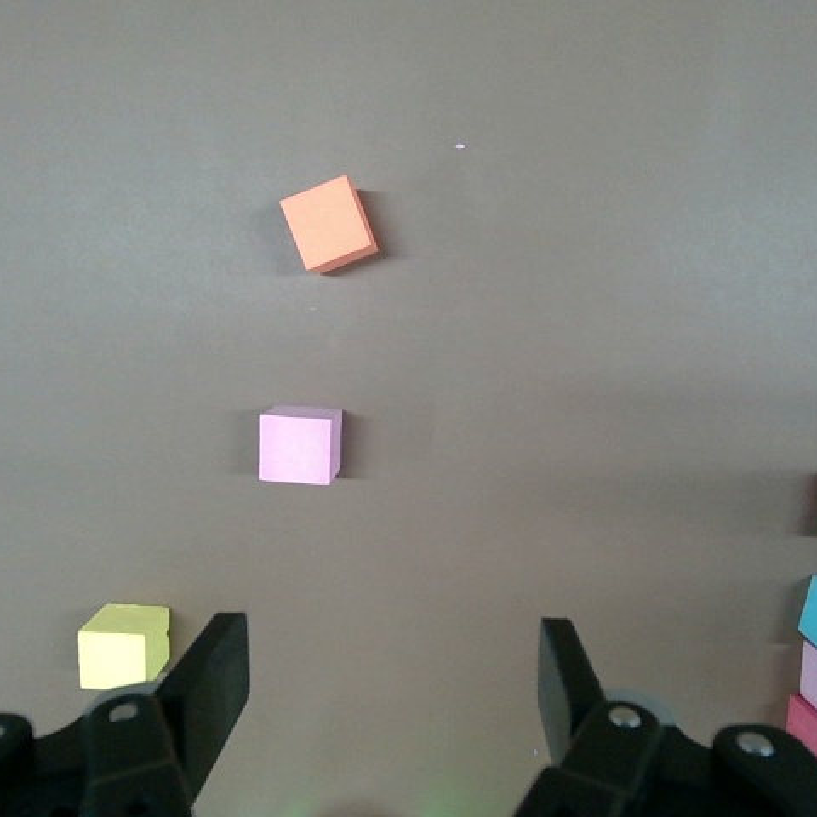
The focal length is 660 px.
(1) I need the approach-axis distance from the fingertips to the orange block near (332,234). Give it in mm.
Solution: ~399 millimeters
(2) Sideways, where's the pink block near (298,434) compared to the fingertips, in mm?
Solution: Left by 109 millimeters
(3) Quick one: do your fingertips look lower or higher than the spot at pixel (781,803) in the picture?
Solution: Higher
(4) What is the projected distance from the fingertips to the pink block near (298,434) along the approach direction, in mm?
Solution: ~415 millimeters
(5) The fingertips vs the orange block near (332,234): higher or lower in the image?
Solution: Lower
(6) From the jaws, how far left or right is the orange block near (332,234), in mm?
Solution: Left by 75 millimeters
